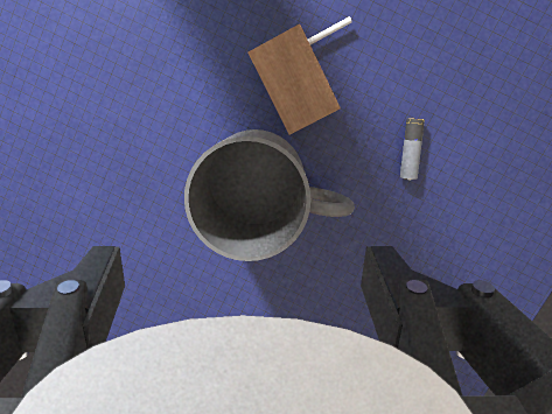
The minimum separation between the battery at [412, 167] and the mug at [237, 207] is 5.7 centimeters.
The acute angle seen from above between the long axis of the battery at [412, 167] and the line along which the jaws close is 87°.
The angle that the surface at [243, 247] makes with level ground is 90°.
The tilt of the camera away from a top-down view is 12°.
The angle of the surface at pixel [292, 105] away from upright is 90°.
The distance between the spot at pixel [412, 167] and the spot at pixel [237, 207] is 15.2 centimeters.
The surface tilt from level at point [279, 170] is 0°.
